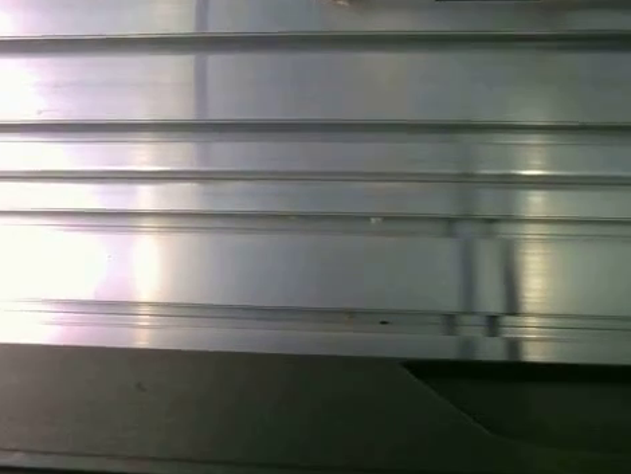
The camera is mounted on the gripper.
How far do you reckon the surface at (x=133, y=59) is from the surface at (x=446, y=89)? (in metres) I get 0.131 m.
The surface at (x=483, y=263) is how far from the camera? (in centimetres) Depth: 21.7 cm.
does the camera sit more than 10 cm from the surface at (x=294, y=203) Yes
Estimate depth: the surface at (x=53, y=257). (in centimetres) I'd say 22.6 cm.
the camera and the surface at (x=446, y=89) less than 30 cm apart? Yes
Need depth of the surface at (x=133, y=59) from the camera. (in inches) The surface at (x=133, y=59) sits about 8.9 in away.
